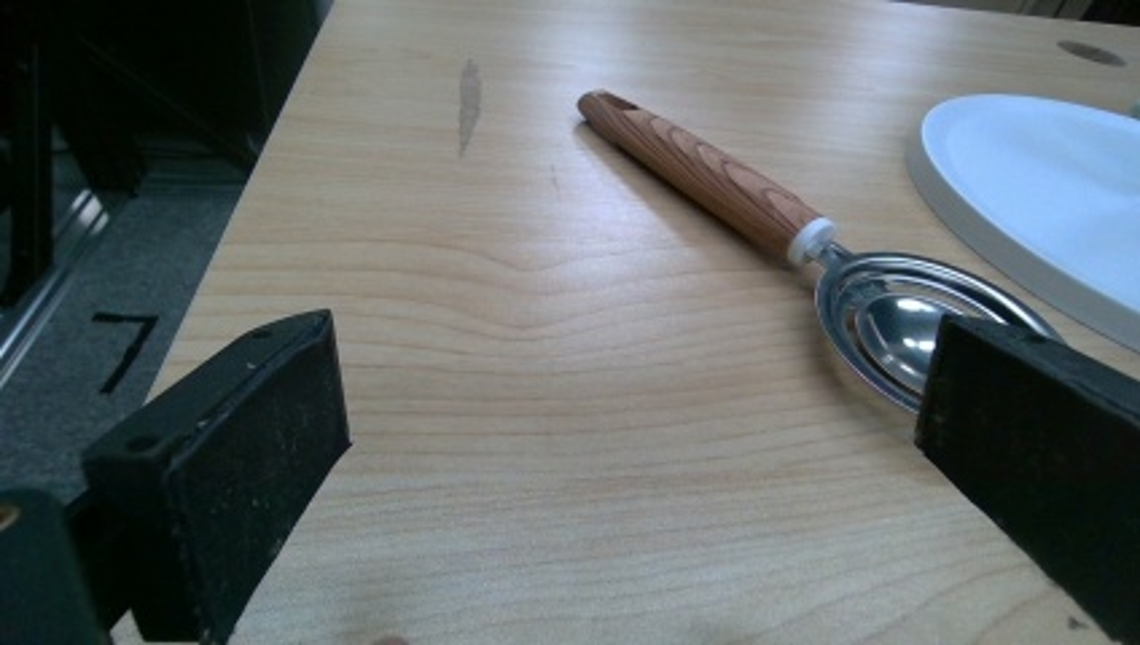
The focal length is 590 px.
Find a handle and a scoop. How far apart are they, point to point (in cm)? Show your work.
Handle: at (721, 184), depth: about 20.2 cm
Scoop: at (885, 291), depth: about 17.9 cm
Difference across the image: about 5.9 cm
Depth difference = 20.2 - 17.9 = 2.3 cm
Distance = sqrt(difference across the image^2 + depth difference^2) = sqrt(5.9^2 + 2.3^2) = 6.3 cm
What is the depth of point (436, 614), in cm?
11.0
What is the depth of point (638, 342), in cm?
16.6
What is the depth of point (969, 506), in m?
0.14
